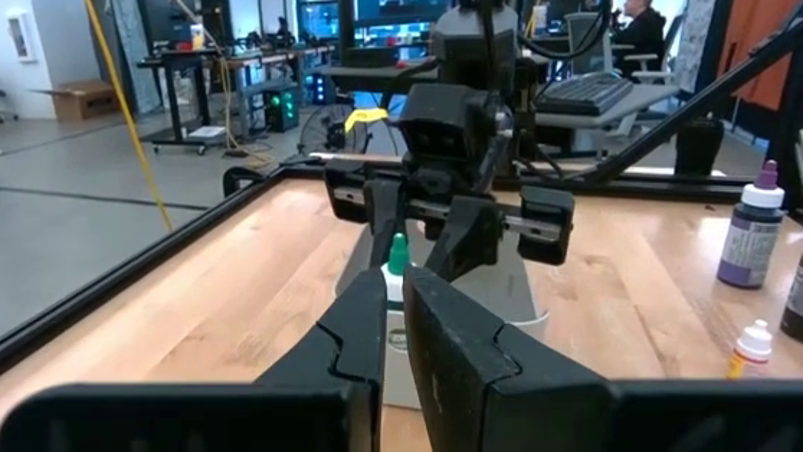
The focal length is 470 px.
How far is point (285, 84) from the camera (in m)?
5.025
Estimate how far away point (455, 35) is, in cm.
34.0
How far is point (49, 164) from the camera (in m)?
4.421
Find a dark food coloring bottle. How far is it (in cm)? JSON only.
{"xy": [756, 213], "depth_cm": 41.7}
